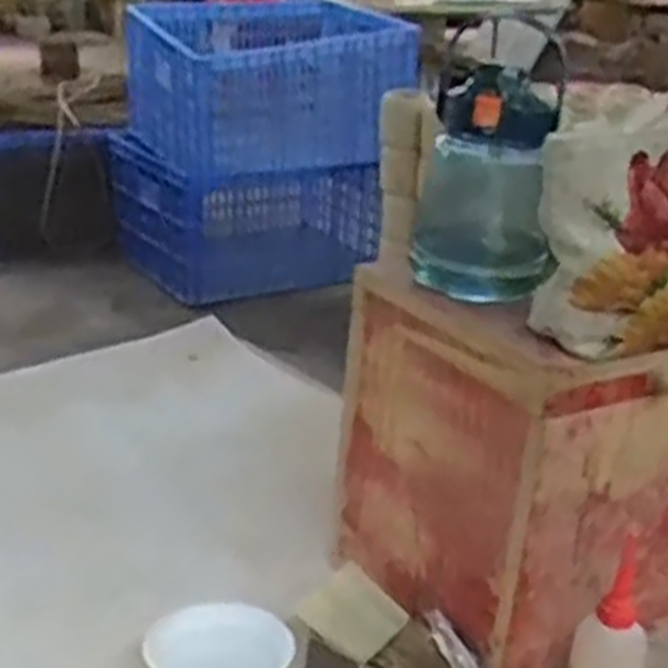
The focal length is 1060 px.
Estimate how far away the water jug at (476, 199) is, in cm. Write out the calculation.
Edges: (486, 64), (482, 304)
Physical size ≈ 19.2 cm
Apparent size = √((486 − 482)² + (304 − 64)²) = 240 px
Distance from the camera = focal length × physical size / apparent size = 1060 × 19.2 / 240 = 84.8 cm
